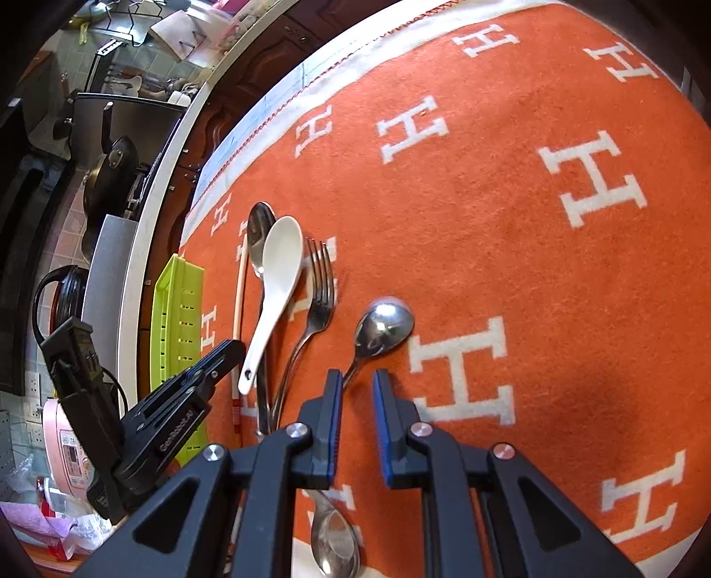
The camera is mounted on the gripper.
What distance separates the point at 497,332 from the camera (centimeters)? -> 10.1
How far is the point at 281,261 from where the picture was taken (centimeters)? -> 17.8
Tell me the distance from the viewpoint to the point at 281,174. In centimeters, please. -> 22.6
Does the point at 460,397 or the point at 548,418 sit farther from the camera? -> point at 460,397
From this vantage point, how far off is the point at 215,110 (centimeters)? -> 60.7
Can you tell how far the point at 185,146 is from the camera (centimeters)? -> 51.4
